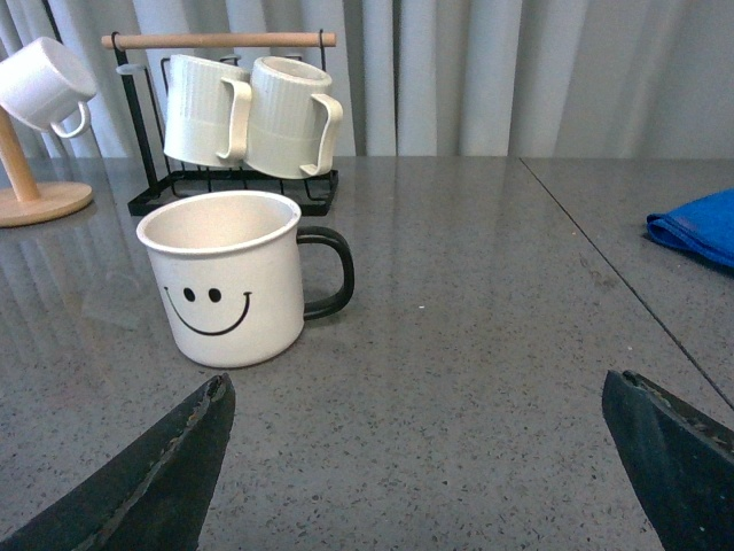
Right now, the blue cloth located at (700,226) is 435 mm from the gripper tips.
